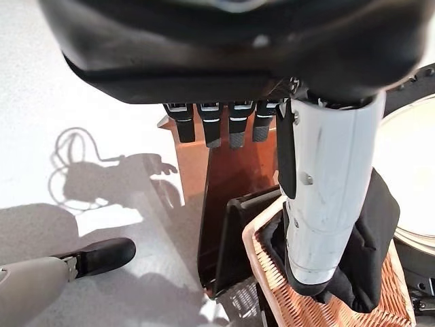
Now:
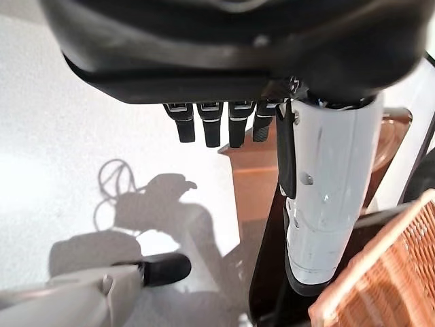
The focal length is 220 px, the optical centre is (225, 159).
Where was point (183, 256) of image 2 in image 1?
[126, 239]
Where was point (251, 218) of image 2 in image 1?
[197, 192]
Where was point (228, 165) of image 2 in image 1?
[170, 140]
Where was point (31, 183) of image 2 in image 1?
out of view
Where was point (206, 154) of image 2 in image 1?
[144, 130]
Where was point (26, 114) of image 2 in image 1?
out of view
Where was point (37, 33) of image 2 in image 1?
out of view
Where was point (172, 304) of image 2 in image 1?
[119, 286]
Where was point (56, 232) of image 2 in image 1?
out of view
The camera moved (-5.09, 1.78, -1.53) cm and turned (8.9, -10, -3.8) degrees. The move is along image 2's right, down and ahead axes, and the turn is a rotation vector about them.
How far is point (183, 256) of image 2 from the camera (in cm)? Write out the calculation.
In image 1: (126, 239)
Lens distortion: small
Corrected for the turn = (126, 239) rotated by (-8.9, 10, 3.8) degrees = (158, 268)
Disparity in x = 158 - 183 = -25 px
Pixels from centre = 158 - 225 = -67 px
Depth = (focal length × move right - pixels from centre × move ahead) / disparity = (220 × (-5.09) - (-67) × (-1.53)) / (-25) = (-1119.8 - 102.51) / (-25) = -1222.31 / (-25) = 48.9 cm
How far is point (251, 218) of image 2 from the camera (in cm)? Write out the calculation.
In image 1: (197, 192)
Lens distortion: small
Corrected for the turn = (197, 192) rotated by (-8.9, 10, 3.8) degrees = (232, 227)
Disparity in x = 232 - 251 = -19 px
Pixels from centre = 232 - 225 = 7 px
Depth = (focal length × move right - pixels from centre × move ahead) / disparity = (220 × (-5.09) - 7 × (-1.53)) / (-19) = (-1119.8 - (-10.71)) / (-19) = -1109.09 / (-19) = 58.4 cm
